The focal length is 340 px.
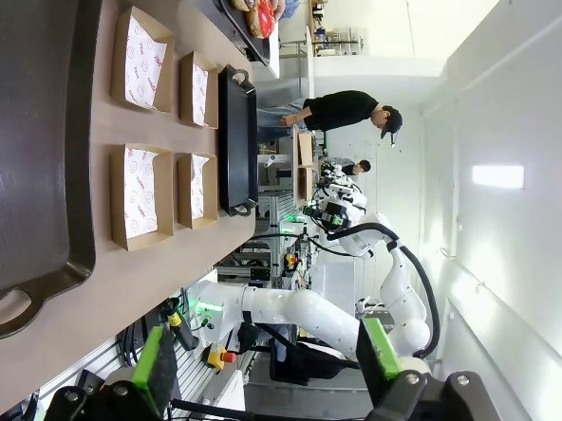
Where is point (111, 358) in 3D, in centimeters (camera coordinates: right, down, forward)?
(-34.2, 29.9, 59.1)

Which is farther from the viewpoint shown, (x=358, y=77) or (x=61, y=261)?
(x=358, y=77)

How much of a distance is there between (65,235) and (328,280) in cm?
225.6

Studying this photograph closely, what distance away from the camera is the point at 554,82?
170.0 cm

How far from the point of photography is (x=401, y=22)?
397.2 centimetres

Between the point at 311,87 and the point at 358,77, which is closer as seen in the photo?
the point at 311,87

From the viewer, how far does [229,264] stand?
2581 millimetres

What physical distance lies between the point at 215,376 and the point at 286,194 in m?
1.712

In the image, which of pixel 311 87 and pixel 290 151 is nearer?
pixel 290 151

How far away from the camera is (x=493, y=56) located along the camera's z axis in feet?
8.419

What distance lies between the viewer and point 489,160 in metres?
2.870

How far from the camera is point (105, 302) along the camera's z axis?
407 millimetres

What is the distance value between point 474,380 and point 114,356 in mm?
700

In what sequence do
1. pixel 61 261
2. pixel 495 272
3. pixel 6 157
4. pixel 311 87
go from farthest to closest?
pixel 311 87 > pixel 495 272 > pixel 61 261 > pixel 6 157

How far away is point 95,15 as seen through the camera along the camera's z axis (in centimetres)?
32.1

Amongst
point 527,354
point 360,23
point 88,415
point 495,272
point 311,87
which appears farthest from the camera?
point 360,23

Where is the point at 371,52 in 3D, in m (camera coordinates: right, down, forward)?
(1.228, -2.137, 4.210)

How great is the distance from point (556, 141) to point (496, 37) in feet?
4.225

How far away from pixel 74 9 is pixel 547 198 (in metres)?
2.703

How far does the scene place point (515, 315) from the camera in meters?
2.253

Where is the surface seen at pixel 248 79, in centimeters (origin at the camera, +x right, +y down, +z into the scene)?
(-10.7, -43.3, 107.4)

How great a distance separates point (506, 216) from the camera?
2.543 metres

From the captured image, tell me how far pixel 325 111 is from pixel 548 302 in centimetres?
219.9
